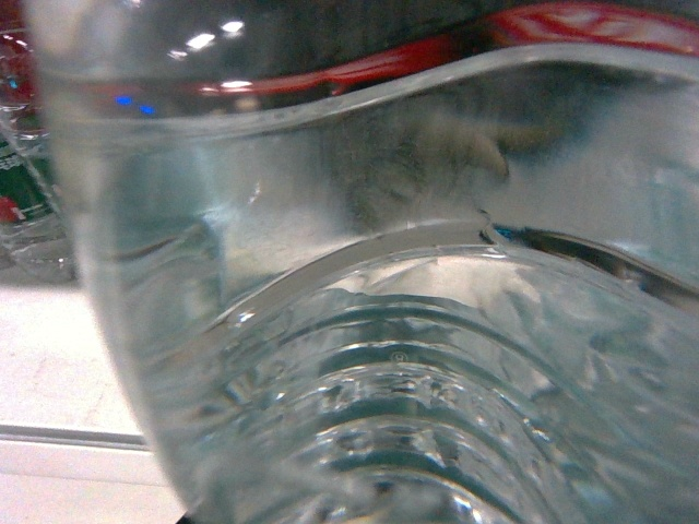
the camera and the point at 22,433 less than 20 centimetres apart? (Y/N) N
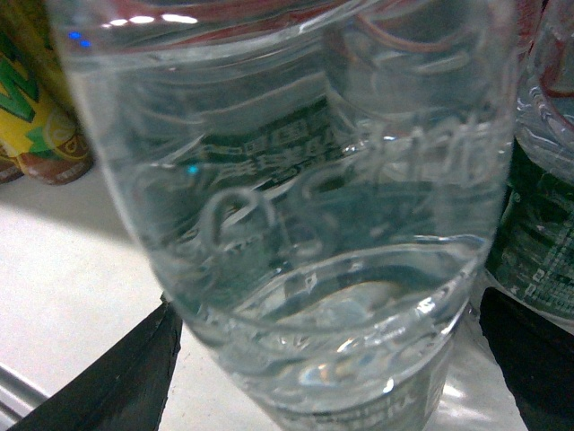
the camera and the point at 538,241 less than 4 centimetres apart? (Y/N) N
